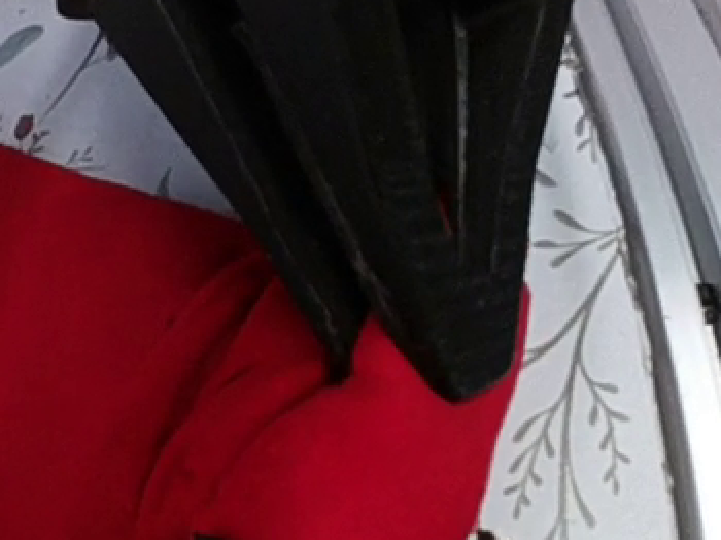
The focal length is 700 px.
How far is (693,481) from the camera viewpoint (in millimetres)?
112

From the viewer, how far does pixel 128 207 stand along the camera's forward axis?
0.460ft

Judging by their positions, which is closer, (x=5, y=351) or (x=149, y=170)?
(x=5, y=351)

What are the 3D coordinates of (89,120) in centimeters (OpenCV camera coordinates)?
(-6.7, -3.6, 16.1)

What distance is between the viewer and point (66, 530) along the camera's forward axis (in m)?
0.107

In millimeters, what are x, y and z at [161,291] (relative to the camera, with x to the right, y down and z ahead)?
(-38, 4, 130)

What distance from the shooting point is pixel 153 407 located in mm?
118

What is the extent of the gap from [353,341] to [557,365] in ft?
0.145

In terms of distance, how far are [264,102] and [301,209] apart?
16 millimetres

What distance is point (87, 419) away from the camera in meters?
0.118

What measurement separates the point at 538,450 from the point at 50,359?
91 mm

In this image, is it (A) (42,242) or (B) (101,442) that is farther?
(A) (42,242)

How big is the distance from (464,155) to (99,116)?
100 millimetres

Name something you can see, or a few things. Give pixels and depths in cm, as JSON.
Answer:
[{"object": "socks", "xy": [66, 394], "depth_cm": 12.1}]

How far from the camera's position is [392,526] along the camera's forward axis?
0.087 m

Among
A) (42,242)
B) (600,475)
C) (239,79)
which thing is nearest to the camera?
(239,79)

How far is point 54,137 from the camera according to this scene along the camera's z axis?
0.159 m

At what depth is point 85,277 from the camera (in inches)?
5.22
